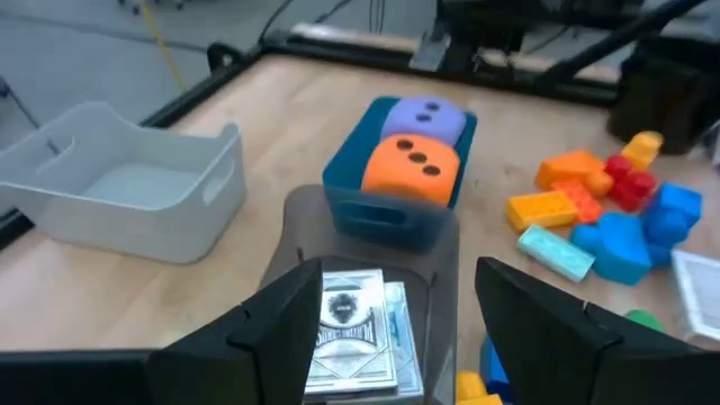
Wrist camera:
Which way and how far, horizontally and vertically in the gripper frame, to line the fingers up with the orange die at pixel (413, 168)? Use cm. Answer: 3.4 centimeters to the right; 2.4 centimeters down.
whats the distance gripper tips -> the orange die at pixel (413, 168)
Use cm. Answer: 22.5 centimeters.
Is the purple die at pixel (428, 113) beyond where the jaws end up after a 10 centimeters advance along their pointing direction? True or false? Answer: True.
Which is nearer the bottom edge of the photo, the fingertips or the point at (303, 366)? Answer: The point at (303, 366).
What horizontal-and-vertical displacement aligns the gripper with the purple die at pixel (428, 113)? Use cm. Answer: 5.9 centimeters to the right; 1.6 centimeters up.
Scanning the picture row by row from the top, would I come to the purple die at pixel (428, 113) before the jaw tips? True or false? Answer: True.
